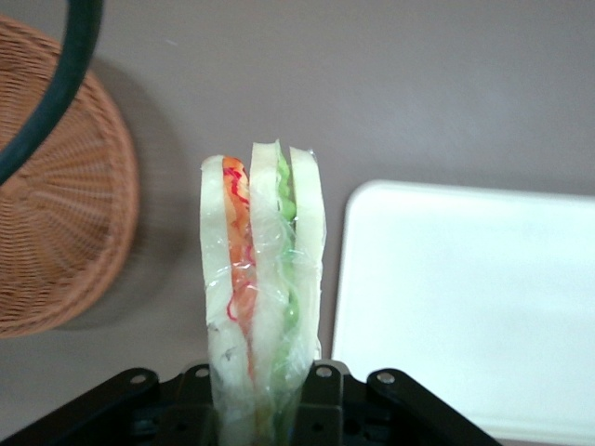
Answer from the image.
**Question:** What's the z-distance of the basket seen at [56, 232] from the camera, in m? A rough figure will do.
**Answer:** 0.37

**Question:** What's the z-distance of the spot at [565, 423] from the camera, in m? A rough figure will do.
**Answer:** 0.40

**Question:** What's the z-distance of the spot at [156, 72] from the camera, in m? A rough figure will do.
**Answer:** 0.35

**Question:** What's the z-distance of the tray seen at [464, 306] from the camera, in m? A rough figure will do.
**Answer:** 0.38

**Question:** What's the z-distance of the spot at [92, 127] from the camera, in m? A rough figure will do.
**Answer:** 0.35

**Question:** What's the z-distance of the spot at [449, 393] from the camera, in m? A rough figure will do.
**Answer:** 0.39

